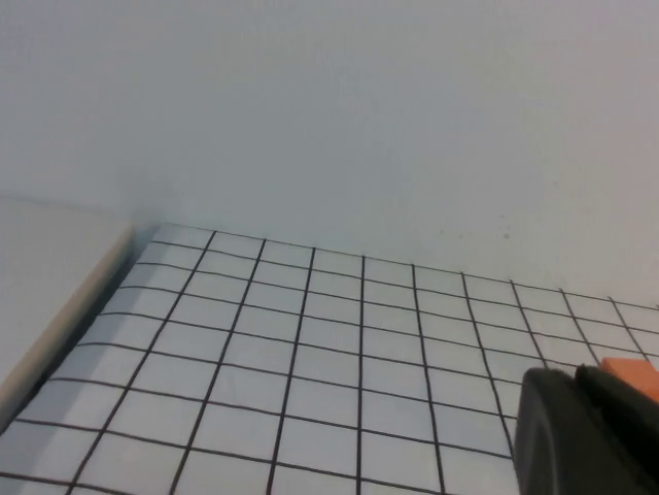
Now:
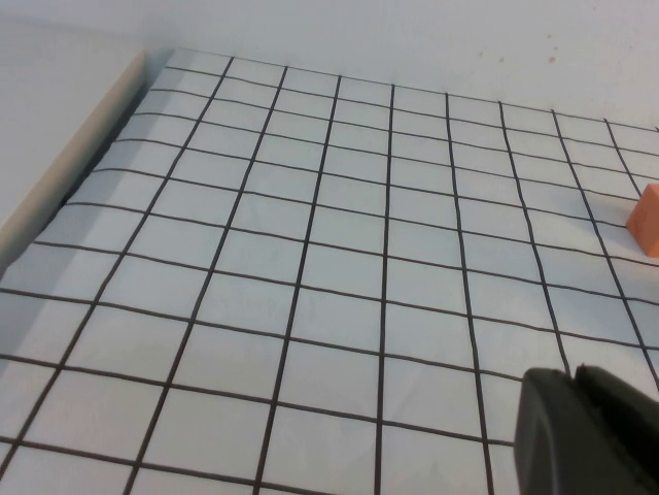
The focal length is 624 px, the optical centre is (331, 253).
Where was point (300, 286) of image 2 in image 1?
[276, 463]
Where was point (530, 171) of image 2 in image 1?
[495, 341]
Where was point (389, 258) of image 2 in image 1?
[363, 431]
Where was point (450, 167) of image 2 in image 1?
[419, 337]
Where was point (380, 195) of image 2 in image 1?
[353, 365]
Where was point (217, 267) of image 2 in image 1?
[194, 444]
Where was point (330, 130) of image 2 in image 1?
[305, 300]
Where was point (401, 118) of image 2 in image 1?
[371, 288]
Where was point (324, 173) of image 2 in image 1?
[300, 344]
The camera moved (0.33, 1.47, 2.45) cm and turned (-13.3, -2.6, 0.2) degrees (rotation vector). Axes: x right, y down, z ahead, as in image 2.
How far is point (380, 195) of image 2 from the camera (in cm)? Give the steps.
In image 1: (353, 365)
Lens distortion: small
Corrected for the turn = (353, 365) rotated by (13.3, 2.6, -0.2) degrees = (381, 219)
Parallax in y = 219 - 195 = 24 px
Pixels from centre = 219 - 253 = -34 px
Depth = (focal length × move down - pixels from centre × move ahead) / parallax = (624 × 1.47 - (-34) × 2.45) / 24 = (917.28 - (-83.3)) / 24 = 1000.58 / 24 = 41.7 cm
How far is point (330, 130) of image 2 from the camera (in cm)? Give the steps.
In image 1: (305, 300)
Lens distortion: small
Corrected for the turn = (305, 300) rotated by (13.3, 2.6, -0.2) degrees = (333, 154)
Parallax in y = 154 - 130 = 24 px
Pixels from centre = 154 - 253 = -99 px
Depth = (focal length × move down - pixels from centre × move ahead) / parallax = (624 × 1.47 - (-99) × 2.45) / 24 = (917.28 - (-242.55)) / 24 = 1159.83 / 24 = 48.3 cm
